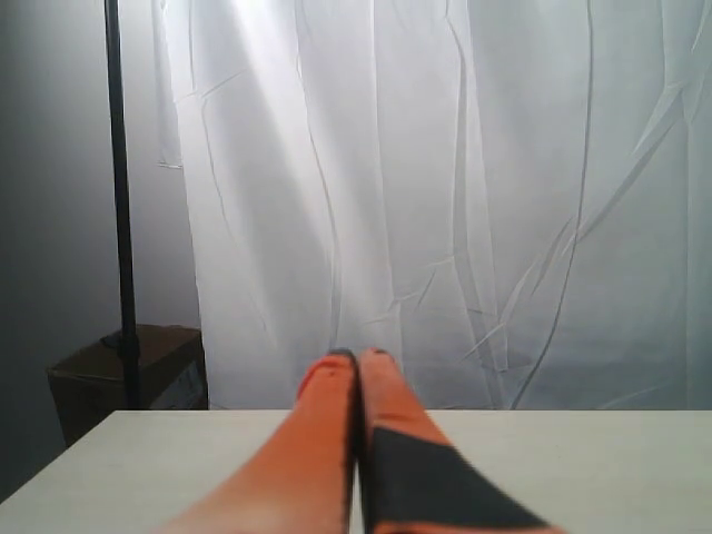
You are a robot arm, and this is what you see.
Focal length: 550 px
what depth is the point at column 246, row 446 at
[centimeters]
roughly 63.5cm

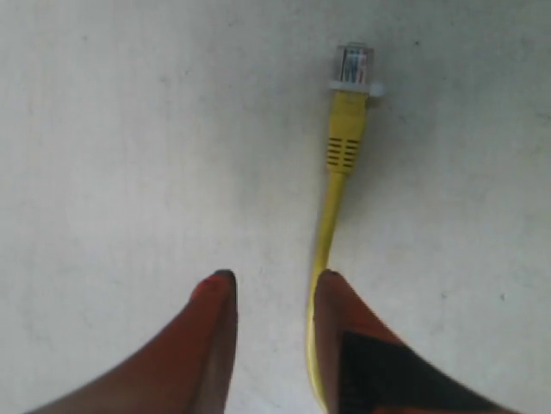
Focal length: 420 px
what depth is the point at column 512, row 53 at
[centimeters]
roughly 13.6cm

